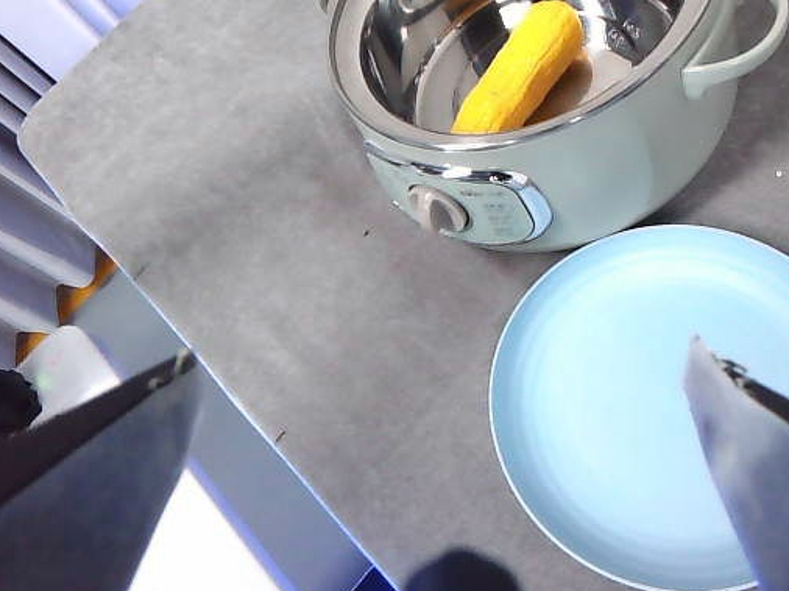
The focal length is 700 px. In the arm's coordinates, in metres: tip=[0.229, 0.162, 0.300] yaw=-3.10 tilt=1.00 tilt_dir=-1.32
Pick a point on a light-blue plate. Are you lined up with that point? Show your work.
Light-blue plate: pixel (599, 451)
Where the gripper would land if lowered vertically: (611, 585)
Gap right in the picture ≈ 0.001 m
Gap up in the picture ≈ 0.068 m
Picture right, in the arm's axes = (cos(yaw), sin(yaw)) = (cos(-3.10), sin(-3.10)) = (-0.999, -0.042)
Picture up, in the arm's axes = (-sin(yaw), cos(yaw)) = (0.042, -0.999)
Move = gap right × picture right + gap up × picture up = 0.001 × (-0.999, -0.042) + 0.068 × (0.042, -0.999) = (0.002, -0.068) m
Target = tip + move = (0.229, 0.162) + (0.002, -0.068) = (0.231, 0.094) m
Length of the move = √(0.002² + (-0.068)²) = 0.068 m
Lined up (within 0.02 m)? 0.068 ≥ 0.02, so no
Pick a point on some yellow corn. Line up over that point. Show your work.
Yellow corn: pixel (543, 42)
Where the gripper would land if lowered vertically: (611, 585)
Gap right in the picture ≈ 0.003 m
Gap up in the picture ≈ 0.300 m
Picture right, in the arm's axes = (cos(yaw), sin(yaw)) = (cos(-3.10), sin(-3.10)) = (-0.999, -0.042)
Picture up, in the arm's axes = (-sin(yaw), cos(yaw)) = (0.042, -0.999)
Move = gap right × picture right + gap up × picture up = 0.003 × (-0.999, -0.042) + 0.300 × (0.042, -0.999) = (0.010, -0.300) m
Target = tip + move = (0.229, 0.162) + (0.010, -0.300) = (0.239, -0.138) m
Length of the move = √(0.010² + (-0.300)²) = 0.300 m
Lined up already (within 0.02 m)? 0.300 ≥ 0.02, so no
